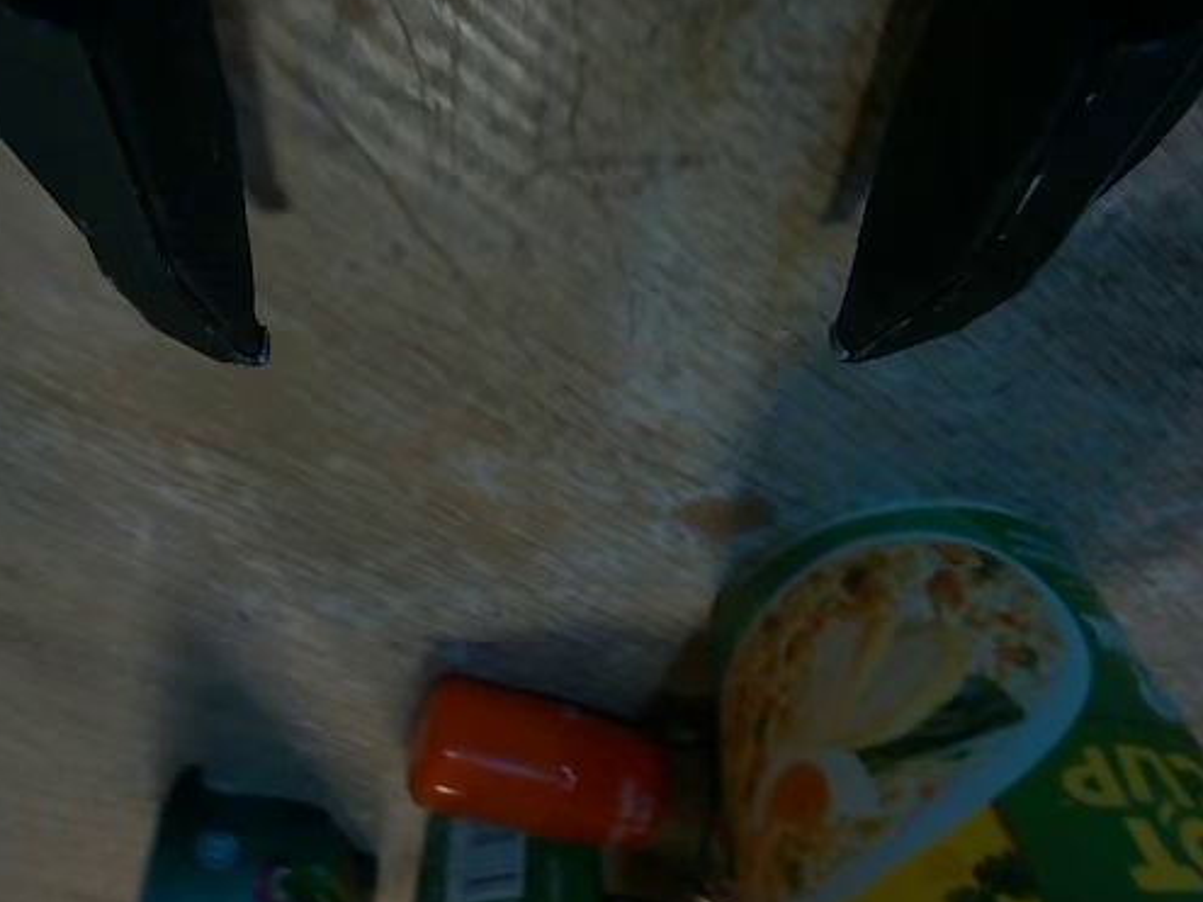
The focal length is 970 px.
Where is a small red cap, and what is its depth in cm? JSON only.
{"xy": [540, 762], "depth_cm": 20.2}
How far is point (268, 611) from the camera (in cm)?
19.7
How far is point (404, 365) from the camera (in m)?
0.149
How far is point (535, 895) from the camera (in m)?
0.212
